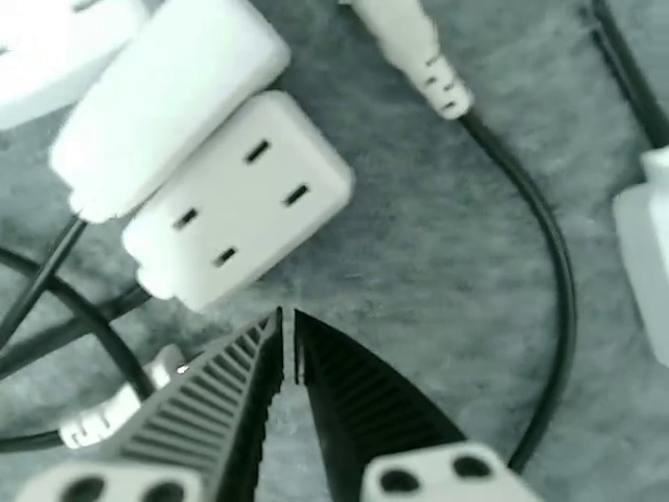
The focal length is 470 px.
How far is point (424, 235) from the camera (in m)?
0.108
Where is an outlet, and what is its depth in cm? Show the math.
Pixel: (247, 200)
Endpoints: (141, 284), (320, 134)
Span in the image = √((320 − 141)² + (284 − 134)²) = 234 px
Physical span ≈ 5.0 cm
Distance = focal length × physical span / span in the image = 470 × 5.0 / 234 = 10.0 cm
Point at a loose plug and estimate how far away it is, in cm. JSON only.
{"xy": [413, 47], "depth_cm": 9.2}
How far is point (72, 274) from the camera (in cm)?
11.5
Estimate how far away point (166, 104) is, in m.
0.088
